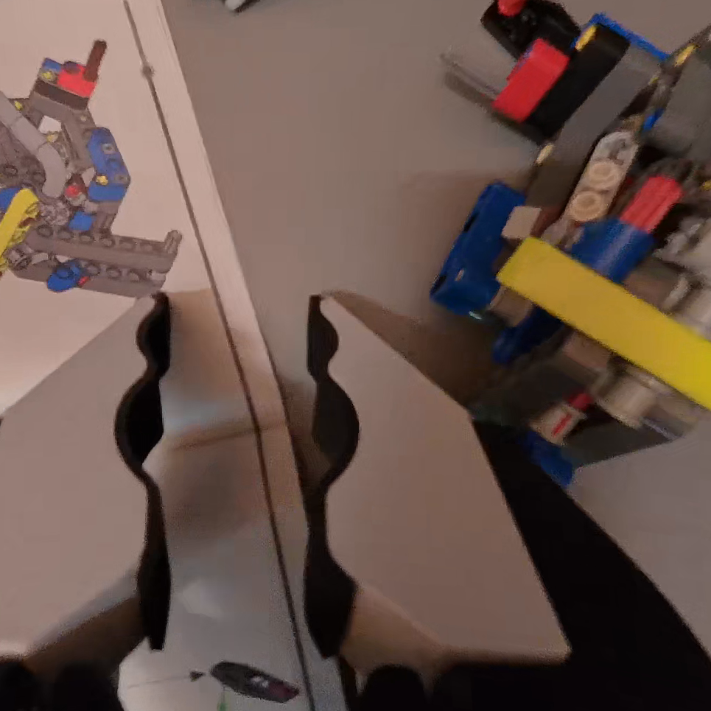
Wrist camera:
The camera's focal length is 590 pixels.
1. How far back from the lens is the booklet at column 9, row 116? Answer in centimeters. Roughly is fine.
The camera is 15 centimeters from the booklet at column 9, row 116.
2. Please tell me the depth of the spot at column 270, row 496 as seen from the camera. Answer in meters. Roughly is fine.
That's 0.15 meters.
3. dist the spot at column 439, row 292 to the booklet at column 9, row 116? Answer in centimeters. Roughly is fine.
I get 12 centimeters.
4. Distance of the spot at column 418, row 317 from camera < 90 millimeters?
No
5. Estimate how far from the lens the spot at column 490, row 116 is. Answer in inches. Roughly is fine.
Maybe 6 inches.
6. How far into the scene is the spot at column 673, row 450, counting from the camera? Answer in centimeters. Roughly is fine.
Approximately 16 centimeters.
